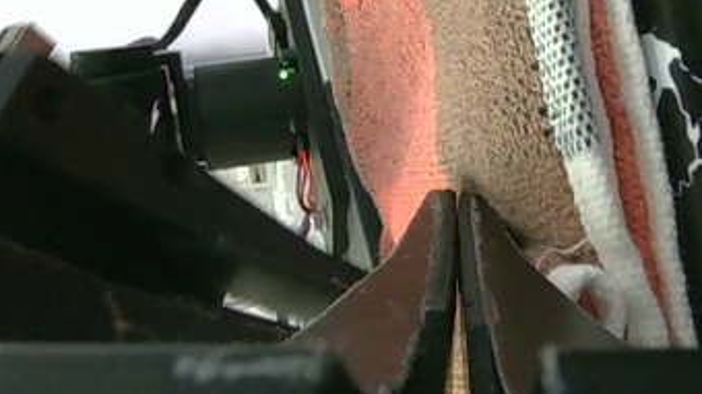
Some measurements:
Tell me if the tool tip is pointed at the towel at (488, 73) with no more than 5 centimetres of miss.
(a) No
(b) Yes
(b)
